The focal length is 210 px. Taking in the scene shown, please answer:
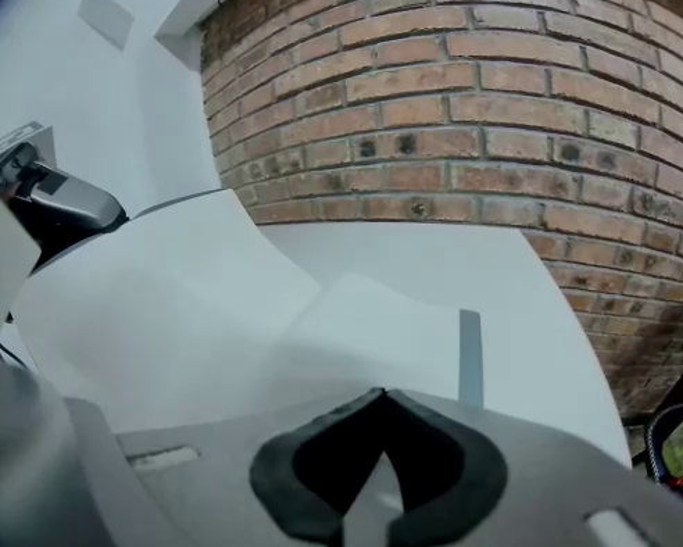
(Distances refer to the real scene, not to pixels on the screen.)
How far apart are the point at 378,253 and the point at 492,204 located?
0.237m

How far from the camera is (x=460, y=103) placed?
26.4 cm

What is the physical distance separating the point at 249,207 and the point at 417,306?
1.973ft

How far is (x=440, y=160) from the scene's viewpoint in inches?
12.80

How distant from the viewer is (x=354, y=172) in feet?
1.367

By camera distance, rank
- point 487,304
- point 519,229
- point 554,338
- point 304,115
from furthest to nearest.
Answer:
point 304,115 → point 519,229 → point 487,304 → point 554,338

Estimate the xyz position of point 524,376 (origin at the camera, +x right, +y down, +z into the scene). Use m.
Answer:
(0.111, 0.064, 0.091)

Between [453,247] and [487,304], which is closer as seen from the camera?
[487,304]

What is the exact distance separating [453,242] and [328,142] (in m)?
0.326

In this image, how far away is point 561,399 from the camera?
0.069 m

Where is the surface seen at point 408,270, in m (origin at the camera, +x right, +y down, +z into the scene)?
(0.079, -0.005, 0.239)

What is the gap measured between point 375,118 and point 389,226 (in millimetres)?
210

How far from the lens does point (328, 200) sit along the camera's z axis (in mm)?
478

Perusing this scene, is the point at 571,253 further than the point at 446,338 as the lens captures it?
Yes

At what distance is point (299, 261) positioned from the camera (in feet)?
1.044

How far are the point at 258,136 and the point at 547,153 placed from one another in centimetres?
62.0

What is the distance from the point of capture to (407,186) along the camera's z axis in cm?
37.8

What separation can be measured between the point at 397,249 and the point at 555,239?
31.5cm

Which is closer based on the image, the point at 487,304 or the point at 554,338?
the point at 554,338

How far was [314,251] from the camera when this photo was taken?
34.3 centimetres

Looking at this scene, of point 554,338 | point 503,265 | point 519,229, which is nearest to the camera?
point 554,338

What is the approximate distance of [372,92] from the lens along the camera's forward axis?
0.322 metres

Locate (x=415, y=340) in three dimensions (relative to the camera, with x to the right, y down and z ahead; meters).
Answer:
(0.054, 0.050, 0.143)
